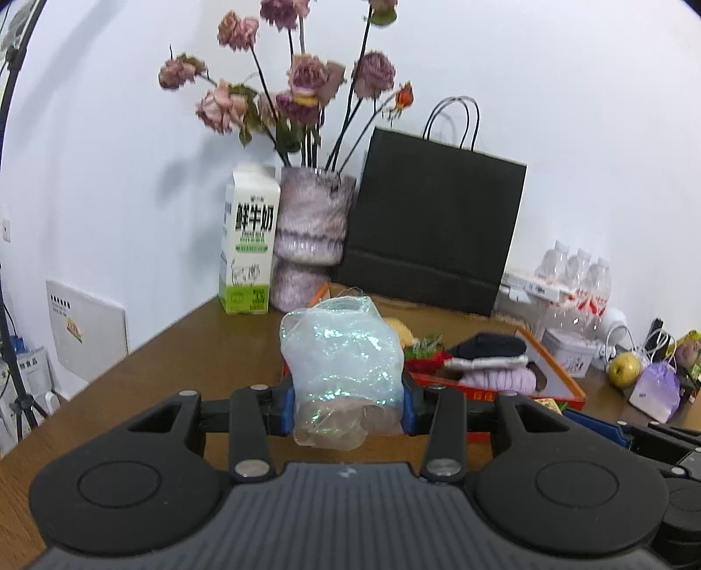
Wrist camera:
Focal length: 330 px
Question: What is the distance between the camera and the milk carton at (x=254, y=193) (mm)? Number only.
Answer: 451

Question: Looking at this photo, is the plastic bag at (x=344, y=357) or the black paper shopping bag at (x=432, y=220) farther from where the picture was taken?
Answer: black paper shopping bag

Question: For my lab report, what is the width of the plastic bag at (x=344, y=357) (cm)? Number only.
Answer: 4.2

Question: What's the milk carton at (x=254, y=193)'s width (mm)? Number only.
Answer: 78

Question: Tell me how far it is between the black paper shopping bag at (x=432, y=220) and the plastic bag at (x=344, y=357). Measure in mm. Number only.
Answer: 406

